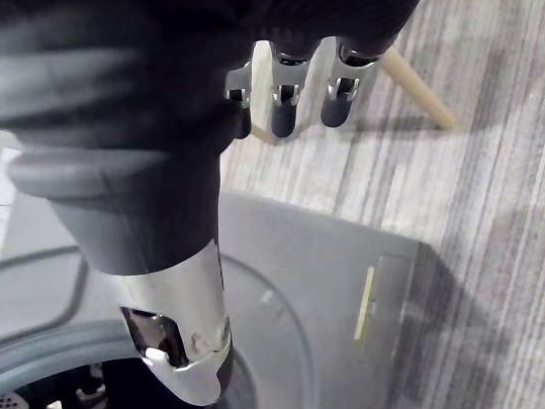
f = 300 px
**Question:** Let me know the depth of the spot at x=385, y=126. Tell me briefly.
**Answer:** 615 mm or so.

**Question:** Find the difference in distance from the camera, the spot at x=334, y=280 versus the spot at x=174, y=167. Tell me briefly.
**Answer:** About 279 mm.

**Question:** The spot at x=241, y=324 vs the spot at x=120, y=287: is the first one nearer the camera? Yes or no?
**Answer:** no

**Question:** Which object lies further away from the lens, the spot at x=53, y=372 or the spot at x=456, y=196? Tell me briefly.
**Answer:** The spot at x=456, y=196, I'd say.

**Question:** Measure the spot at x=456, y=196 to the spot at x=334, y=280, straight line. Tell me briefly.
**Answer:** Just about 301 mm.

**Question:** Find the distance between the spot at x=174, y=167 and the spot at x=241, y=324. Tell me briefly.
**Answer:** Close to 222 mm.

